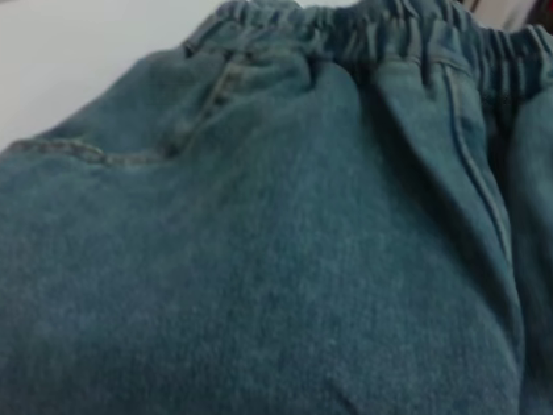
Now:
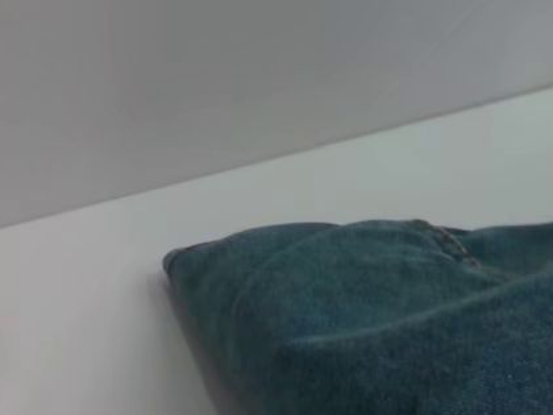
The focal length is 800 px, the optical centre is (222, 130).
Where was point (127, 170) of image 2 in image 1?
out of view
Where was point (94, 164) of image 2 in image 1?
out of view
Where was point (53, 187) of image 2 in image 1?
out of view
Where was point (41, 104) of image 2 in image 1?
out of view
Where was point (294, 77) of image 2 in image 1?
out of view
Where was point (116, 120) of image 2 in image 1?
out of view
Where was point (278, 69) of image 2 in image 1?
out of view
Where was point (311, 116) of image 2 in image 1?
out of view
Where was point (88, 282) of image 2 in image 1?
out of view
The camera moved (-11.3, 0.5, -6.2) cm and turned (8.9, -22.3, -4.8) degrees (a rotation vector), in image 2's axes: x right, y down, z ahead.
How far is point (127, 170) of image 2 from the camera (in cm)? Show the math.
Match in image 1: out of view, so can't triangulate
Estimated depth ~ 41.6 cm
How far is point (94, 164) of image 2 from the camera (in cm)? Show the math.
Match in image 1: out of view, so can't triangulate
Estimated depth ~ 40.3 cm
